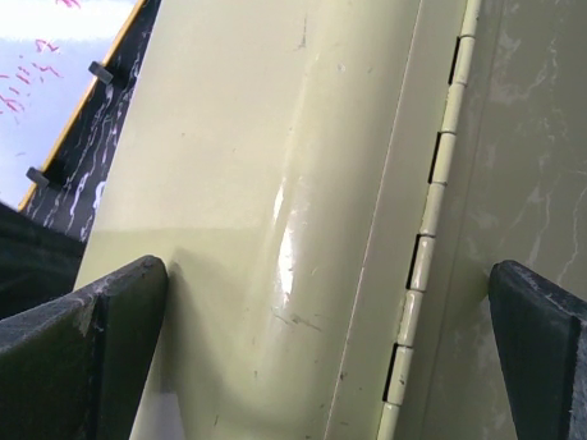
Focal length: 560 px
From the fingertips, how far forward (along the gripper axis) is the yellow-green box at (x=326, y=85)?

0.5 inches

